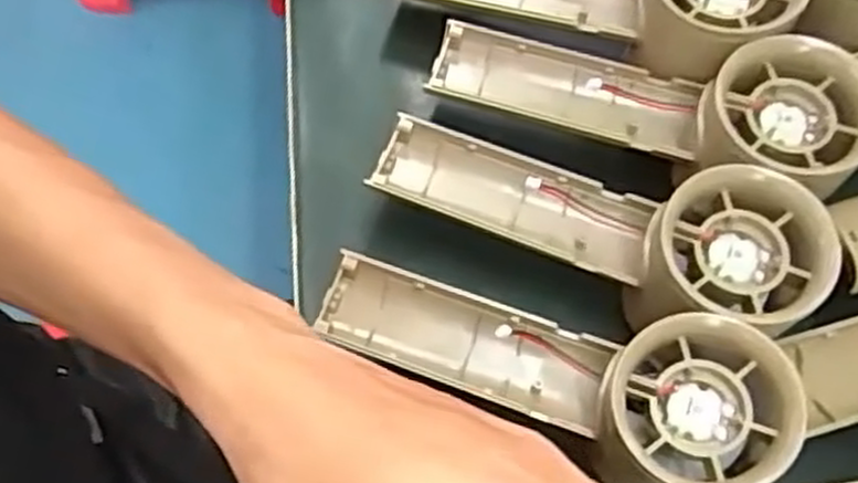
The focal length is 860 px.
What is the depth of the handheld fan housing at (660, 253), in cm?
30.9
